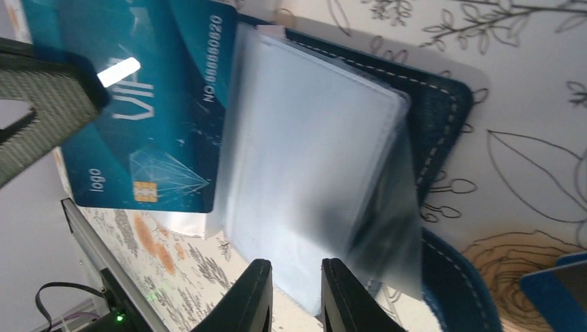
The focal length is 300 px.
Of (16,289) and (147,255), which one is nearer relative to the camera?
(147,255)

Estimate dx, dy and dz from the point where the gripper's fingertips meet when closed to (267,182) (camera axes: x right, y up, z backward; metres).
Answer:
(-0.012, 0.029, -0.015)

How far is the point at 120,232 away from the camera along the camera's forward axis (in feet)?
1.118

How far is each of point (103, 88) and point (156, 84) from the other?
16 millimetres

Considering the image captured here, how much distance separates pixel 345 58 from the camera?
87 millimetres

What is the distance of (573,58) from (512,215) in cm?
3.5

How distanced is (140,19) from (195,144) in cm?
4.3

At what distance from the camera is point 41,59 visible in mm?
84

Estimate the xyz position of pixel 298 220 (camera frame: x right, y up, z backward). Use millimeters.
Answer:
(1, -18, -105)

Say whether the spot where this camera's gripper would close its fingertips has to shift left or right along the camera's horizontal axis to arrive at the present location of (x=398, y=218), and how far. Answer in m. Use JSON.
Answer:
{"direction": "right", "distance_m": 0.027}

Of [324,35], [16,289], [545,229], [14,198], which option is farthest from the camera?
[16,289]

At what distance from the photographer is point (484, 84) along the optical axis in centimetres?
6.7

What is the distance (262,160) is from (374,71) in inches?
1.96

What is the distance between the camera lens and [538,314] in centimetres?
7.3

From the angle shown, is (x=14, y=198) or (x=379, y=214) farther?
(x=14, y=198)

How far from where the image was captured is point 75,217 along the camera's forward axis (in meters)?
0.528

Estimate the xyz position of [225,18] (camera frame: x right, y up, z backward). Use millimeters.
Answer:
(-21, 45, -89)

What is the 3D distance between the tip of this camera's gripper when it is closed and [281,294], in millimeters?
62

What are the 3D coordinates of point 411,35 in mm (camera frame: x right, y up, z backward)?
(29, 33, -74)

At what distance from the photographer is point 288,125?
9.6 cm

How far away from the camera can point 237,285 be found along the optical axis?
2.88 inches

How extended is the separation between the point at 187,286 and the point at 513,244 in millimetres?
233

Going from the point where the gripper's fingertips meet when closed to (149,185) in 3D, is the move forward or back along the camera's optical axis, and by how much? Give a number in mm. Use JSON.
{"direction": "forward", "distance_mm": 21}

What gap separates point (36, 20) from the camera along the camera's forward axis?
0.262ft

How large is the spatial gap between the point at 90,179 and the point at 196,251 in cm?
11.0

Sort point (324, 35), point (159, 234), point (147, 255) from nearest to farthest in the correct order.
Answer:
1. point (324, 35)
2. point (159, 234)
3. point (147, 255)

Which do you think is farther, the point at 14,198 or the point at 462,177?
the point at 14,198
